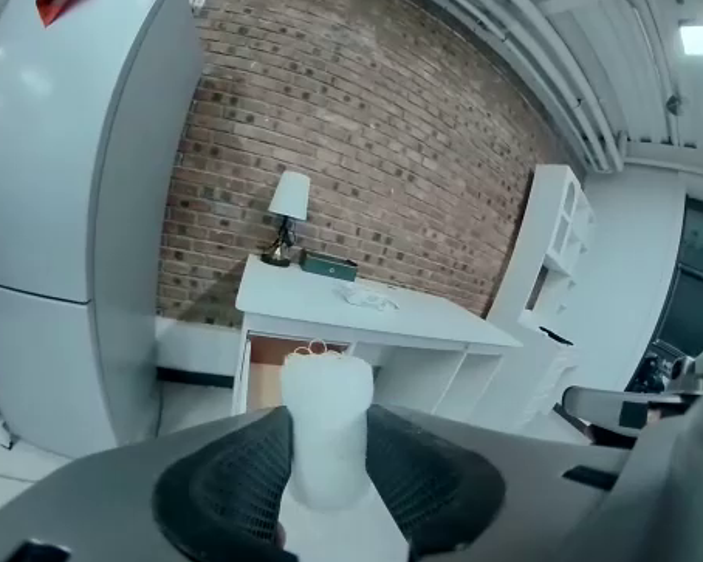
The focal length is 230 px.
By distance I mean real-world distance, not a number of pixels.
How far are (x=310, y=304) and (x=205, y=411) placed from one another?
89.1cm

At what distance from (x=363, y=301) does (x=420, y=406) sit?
2.277 feet

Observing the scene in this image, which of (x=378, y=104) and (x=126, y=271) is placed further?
(x=378, y=104)

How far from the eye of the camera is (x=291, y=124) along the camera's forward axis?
958 millimetres

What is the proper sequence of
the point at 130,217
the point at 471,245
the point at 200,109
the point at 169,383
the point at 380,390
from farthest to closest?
1. the point at 471,245
2. the point at 380,390
3. the point at 169,383
4. the point at 200,109
5. the point at 130,217

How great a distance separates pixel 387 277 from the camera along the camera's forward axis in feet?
4.589

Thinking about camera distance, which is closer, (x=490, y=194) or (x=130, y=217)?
(x=130, y=217)

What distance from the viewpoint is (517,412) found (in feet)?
4.537

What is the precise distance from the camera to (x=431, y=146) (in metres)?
1.270

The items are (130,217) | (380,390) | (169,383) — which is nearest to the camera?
(130,217)

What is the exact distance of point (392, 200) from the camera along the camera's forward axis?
1268 mm

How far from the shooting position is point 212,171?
88.2cm

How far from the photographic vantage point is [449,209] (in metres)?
1.444

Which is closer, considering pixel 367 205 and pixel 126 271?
pixel 126 271

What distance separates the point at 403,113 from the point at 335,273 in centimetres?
96.6

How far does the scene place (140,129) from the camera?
0.427 metres

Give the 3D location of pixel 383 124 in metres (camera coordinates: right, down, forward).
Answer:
(0.181, -0.827, 1.125)

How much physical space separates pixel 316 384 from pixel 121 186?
73.3 centimetres

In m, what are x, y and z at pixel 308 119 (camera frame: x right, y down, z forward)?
(-0.184, -0.766, 0.979)

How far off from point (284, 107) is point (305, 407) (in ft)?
4.026

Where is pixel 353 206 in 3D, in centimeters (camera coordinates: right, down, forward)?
(1.5, -38.6, 119.2)

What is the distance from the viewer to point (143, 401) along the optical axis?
71.8 centimetres

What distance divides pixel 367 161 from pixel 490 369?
1247 mm
